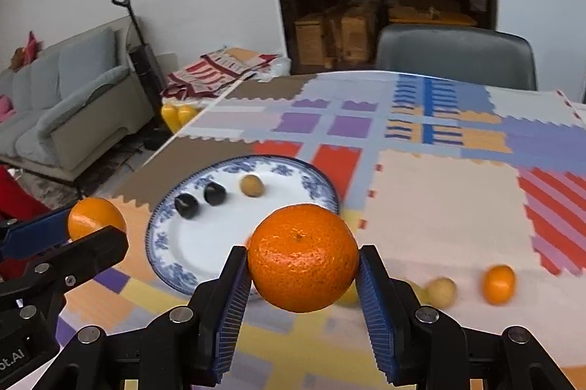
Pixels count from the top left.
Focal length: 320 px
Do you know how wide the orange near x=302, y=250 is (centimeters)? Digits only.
3.8

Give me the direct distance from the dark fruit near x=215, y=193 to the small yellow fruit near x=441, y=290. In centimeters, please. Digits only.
26.3

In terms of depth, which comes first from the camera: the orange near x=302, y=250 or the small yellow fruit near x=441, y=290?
orange

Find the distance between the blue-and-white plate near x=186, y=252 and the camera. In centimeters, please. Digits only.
31.7

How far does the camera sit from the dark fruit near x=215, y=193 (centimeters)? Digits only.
36.5

